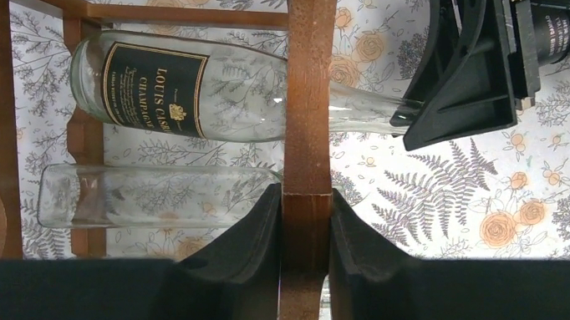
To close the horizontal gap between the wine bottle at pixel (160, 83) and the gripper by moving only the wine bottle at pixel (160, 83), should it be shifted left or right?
right
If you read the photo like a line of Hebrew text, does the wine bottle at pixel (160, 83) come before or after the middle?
after
